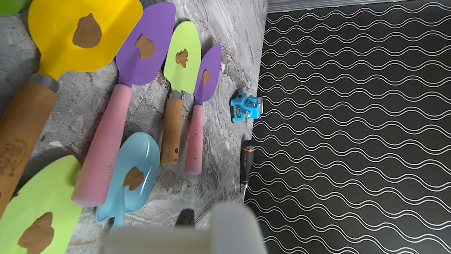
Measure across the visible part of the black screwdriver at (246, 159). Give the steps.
Actual span ≈ 15.4 cm
Edge pixels: (244, 194), (248, 140)
Span in pixels = √((248 - 244)² + (194 - 140)²) = 54 px
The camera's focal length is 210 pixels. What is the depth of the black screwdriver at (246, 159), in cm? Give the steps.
Distance = focal length · actual span / span in pixels = 210 · 15.4 / 54 = 59.9 cm
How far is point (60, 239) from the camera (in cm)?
18.1
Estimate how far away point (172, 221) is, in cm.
33.3
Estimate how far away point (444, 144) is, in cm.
52.2
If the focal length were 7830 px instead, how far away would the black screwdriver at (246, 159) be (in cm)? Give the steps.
Distance = focal length · actual span / span in pixels = 7830 · 15.4 / 54 = 2233.0 cm
